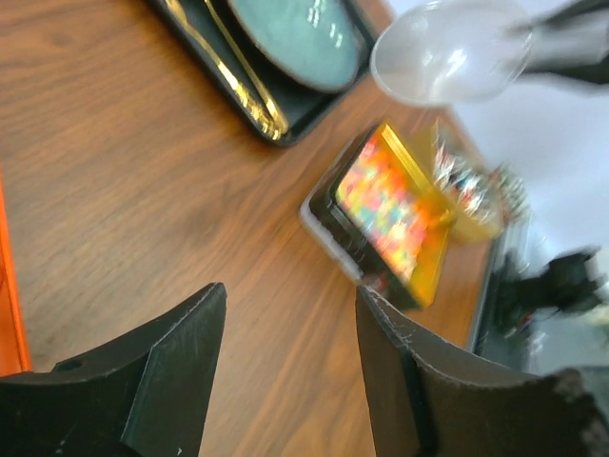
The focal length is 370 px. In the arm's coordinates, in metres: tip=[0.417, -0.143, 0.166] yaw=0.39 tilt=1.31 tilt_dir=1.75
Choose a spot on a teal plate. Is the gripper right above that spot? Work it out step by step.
Teal plate: pixel (307, 37)
Where the gripper would land: (164, 333)
Gap right in the picture ≈ 0.122 m
Gap up in the picture ≈ 0.371 m
Picture right, in the arm's axes = (cos(yaw), sin(yaw)) = (cos(0.39), sin(0.39)) = (0.925, 0.380)
Picture up, in the arm's axes = (-sin(yaw), cos(yaw)) = (-0.380, 0.925)
Move = gap right * picture right + gap up * picture up = 0.122 * (0.925, 0.380) + 0.371 * (-0.380, 0.925) = (-0.028, 0.390) m
Goal = tip + move = (0.417, -0.143) + (-0.028, 0.390) = (0.389, 0.247) m
Length of the move = sqrt((-0.028)^2 + 0.390^2) = 0.391 m
Lined up (within 0.02 m)? 0.391 >= 0.02, so no
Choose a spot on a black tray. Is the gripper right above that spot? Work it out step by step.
Black tray: pixel (305, 107)
Where the gripper would land: (164, 333)
Gap right in the picture ≈ 0.125 m
Gap up in the picture ≈ 0.268 m
Picture right, in the arm's axes = (cos(yaw), sin(yaw)) = (cos(0.39), sin(0.39)) = (0.925, 0.380)
Picture up, in the arm's axes = (-sin(yaw), cos(yaw)) = (-0.380, 0.925)
Move = gap right * picture right + gap up * picture up = 0.125 * (0.925, 0.380) + 0.268 * (-0.380, 0.925) = (0.014, 0.295) m
Goal = tip + move = (0.417, -0.143) + (0.014, 0.295) = (0.431, 0.152) m
Length of the move = sqrt(0.014^2 + 0.295^2) = 0.295 m
Lined up (within 0.02 m)? 0.295 >= 0.02, so no
